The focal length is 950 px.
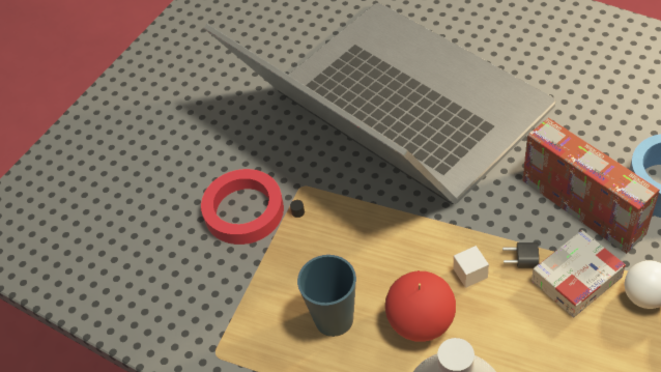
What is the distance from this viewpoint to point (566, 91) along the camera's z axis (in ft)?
4.46

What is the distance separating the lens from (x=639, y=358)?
3.602 ft

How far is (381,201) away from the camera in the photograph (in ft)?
4.17

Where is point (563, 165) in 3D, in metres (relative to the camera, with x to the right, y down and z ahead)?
(0.288, -0.026, 1.174)

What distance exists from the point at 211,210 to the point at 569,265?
0.47m

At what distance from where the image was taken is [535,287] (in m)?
1.17

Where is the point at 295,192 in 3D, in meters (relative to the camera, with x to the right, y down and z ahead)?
(-0.048, 0.009, 1.295)

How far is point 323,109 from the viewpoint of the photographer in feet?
3.87

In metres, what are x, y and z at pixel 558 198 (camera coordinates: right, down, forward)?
(0.295, 0.016, 1.226)

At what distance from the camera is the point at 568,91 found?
135.8 cm

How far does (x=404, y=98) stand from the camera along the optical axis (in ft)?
4.47

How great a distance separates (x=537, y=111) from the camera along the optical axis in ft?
4.35

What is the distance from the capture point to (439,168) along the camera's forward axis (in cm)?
127.9
